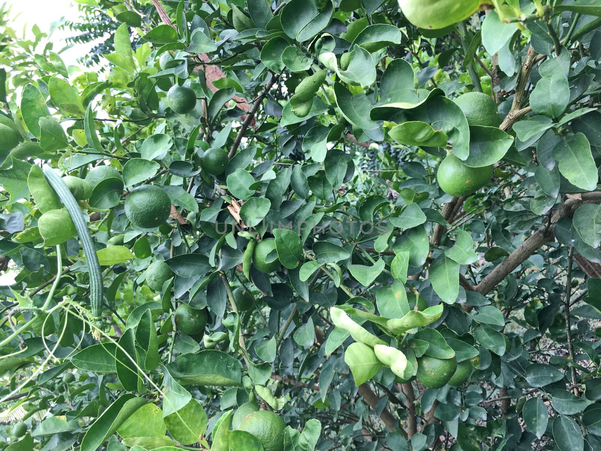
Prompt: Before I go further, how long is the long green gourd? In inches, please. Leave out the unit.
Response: 5.8

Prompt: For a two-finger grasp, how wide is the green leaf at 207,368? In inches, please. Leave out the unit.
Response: 1.4

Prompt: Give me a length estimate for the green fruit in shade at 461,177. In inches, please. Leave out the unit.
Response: 1.9

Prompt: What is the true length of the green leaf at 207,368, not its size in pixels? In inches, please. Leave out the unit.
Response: 2.9

